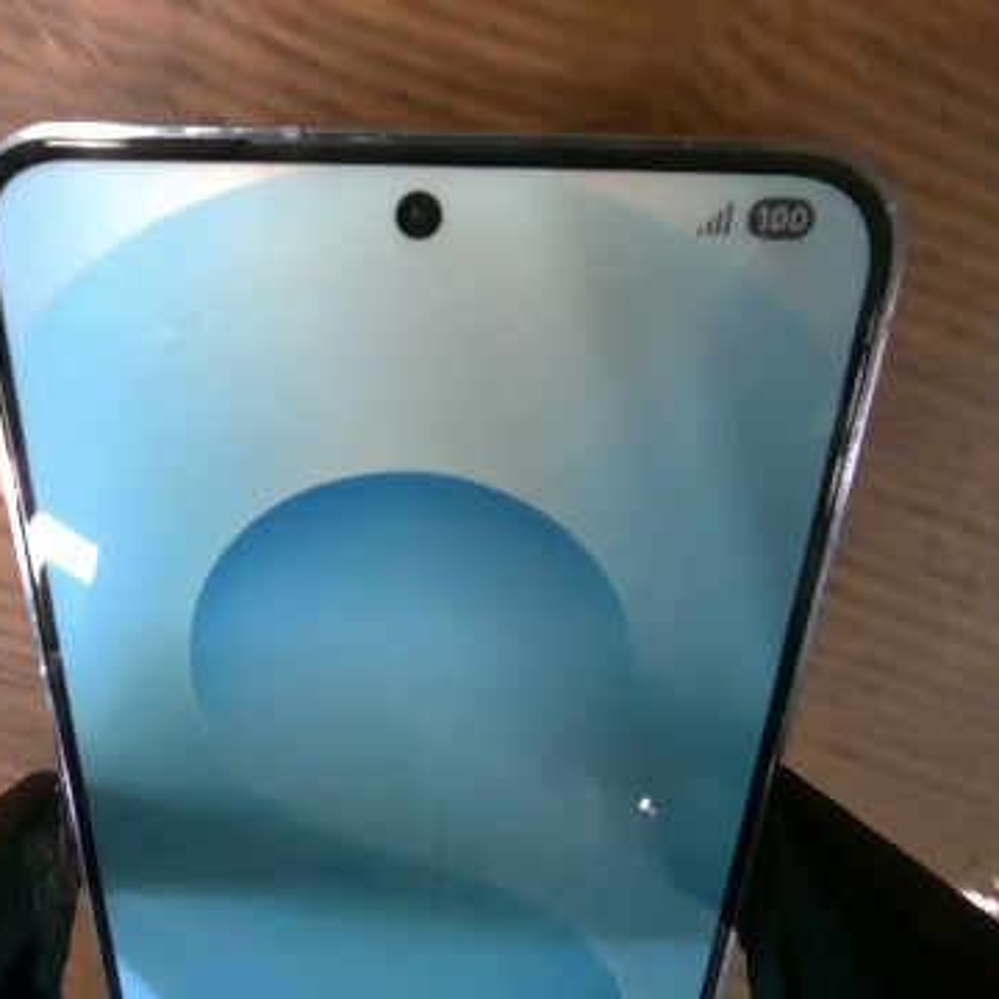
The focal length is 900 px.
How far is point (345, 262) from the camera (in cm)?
6.7
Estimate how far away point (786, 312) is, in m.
0.07
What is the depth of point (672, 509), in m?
0.07
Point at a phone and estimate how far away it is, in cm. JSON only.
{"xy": [428, 384], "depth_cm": 7.0}
